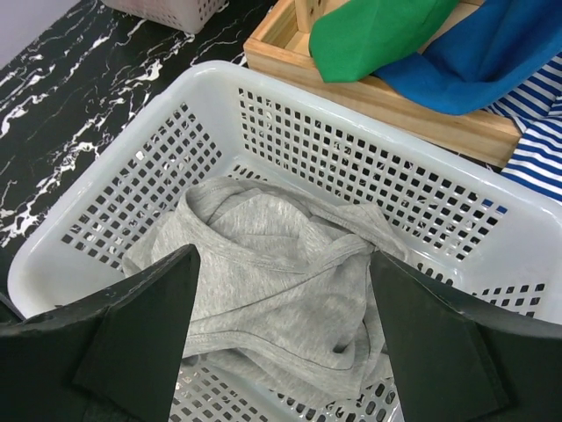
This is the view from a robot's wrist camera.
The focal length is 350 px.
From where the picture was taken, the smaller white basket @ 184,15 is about 46.4 centimeters away.
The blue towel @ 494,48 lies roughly 26.2 centimeters from the fingertips.
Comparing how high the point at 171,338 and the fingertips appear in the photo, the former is lower.
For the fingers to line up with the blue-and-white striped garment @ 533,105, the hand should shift 23.6 centimeters to the right.
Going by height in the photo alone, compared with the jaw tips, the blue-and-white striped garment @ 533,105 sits higher.
